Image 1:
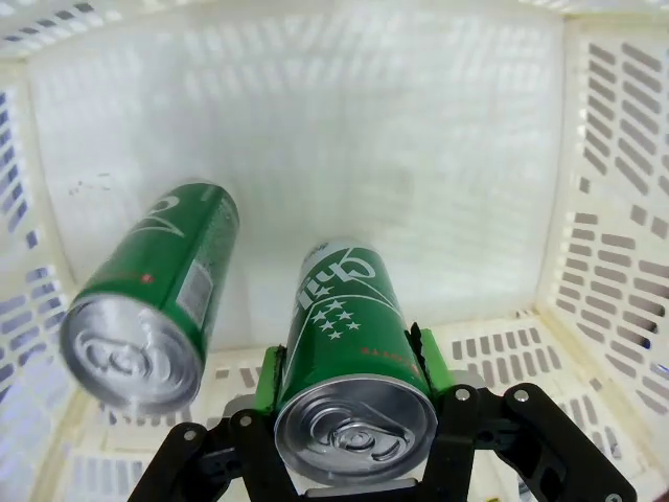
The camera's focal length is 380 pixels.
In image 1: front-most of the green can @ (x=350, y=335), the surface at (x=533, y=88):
the green can @ (x=350, y=335)
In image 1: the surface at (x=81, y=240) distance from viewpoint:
22 cm
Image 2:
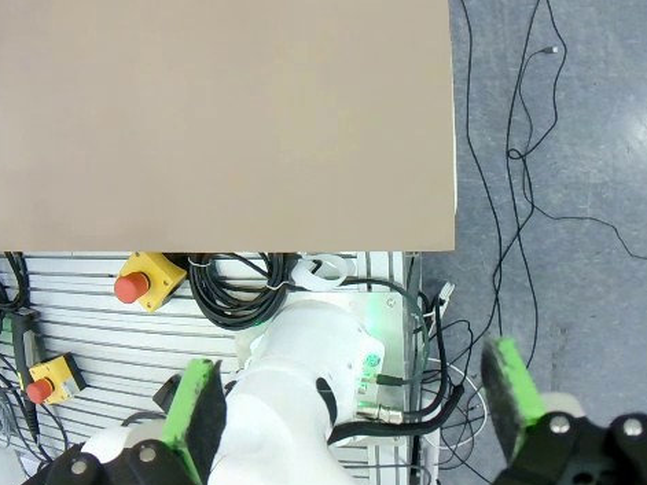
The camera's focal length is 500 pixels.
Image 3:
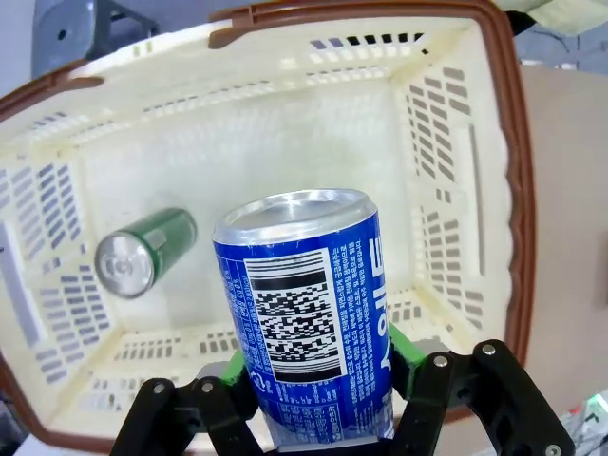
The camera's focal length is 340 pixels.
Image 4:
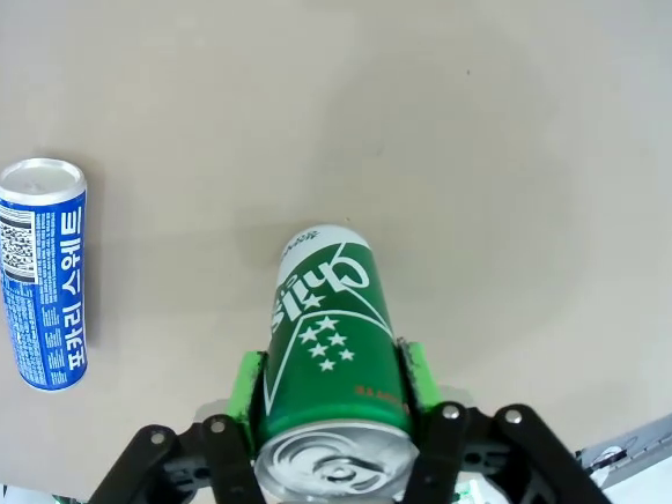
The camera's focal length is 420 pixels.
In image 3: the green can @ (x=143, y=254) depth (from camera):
23 cm
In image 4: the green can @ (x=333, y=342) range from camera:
13 cm
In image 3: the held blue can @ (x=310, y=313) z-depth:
10 cm
